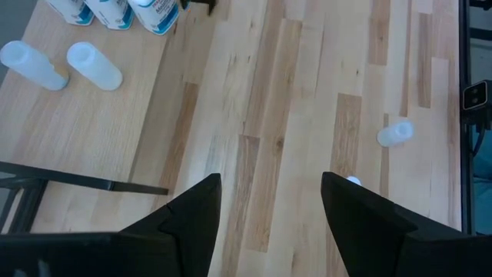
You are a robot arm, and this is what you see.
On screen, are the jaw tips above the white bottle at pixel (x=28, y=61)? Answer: no
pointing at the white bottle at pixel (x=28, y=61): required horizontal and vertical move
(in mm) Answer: 250 to the left, 45 up
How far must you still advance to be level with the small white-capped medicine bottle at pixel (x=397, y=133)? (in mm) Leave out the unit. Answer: 286
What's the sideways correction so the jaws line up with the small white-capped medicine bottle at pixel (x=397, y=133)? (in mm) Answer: 230 to the right
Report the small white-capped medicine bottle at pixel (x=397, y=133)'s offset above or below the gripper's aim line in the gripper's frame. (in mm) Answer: 70 down
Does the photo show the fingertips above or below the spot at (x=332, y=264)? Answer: above
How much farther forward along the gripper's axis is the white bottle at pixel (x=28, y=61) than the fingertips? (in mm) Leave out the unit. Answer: 183
